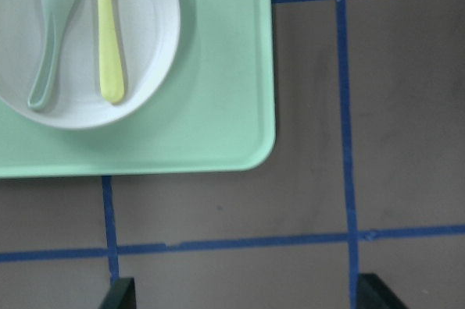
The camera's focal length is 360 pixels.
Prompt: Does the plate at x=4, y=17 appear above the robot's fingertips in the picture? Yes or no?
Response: Yes

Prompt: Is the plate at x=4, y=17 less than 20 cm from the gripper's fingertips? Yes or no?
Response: No

